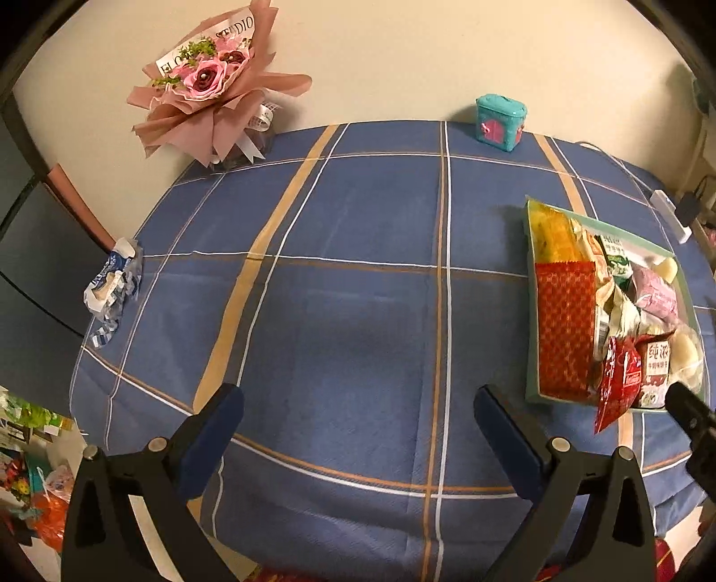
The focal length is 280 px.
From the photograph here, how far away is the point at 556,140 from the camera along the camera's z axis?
0.38 m

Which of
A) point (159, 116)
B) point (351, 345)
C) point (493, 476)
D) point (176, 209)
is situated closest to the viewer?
point (493, 476)

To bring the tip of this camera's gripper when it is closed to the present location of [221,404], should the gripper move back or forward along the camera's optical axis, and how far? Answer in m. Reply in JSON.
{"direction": "back", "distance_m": 0.044}

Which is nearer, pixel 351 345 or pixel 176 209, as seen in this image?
pixel 351 345

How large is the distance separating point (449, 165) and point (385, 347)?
0.976ft

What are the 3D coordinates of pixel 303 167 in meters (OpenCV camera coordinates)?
(-0.092, -0.242, 0.427)

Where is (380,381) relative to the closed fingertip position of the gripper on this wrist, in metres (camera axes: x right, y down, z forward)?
(0.021, 0.030, 0.103)

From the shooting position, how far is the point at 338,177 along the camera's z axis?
0.39m

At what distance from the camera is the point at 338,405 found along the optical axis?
0.23 m

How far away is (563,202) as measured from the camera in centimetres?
29.5

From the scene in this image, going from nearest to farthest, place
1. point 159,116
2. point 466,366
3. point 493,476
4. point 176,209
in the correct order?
point 493,476 → point 466,366 → point 159,116 → point 176,209

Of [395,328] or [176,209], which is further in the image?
[176,209]

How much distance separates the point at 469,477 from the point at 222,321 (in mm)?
301

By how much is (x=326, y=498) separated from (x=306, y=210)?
0.34 meters

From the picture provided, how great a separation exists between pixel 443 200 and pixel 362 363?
0.762ft

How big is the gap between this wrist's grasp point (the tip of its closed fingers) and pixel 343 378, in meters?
0.12

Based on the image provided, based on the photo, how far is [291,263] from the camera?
0.32m

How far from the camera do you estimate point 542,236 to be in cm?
23.4

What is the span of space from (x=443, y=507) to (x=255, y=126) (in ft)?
1.89

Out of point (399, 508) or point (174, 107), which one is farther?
point (174, 107)

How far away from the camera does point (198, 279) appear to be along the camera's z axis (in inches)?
13.41

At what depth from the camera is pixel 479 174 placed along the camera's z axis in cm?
34.3

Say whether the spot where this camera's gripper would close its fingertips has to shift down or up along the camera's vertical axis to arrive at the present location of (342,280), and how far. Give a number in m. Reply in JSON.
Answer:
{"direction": "up", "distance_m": 0.064}

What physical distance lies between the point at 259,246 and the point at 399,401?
0.26 metres

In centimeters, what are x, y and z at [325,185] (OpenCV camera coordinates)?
(-4.7, -18.4, 38.6)

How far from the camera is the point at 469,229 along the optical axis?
297mm

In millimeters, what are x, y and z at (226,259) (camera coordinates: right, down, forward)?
(-179, -66, 346)
